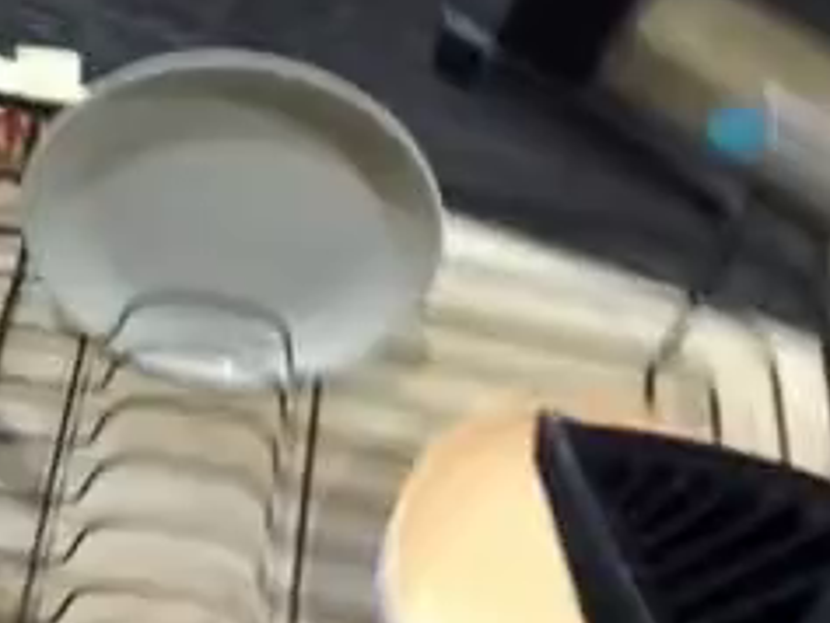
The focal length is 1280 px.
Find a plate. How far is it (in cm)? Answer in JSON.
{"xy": [232, 215], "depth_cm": 54.5}
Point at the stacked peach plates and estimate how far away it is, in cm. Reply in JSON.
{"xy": [502, 607], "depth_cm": 51.2}
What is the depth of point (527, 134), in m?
1.896
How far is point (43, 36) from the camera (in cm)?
186.2
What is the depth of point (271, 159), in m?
0.533
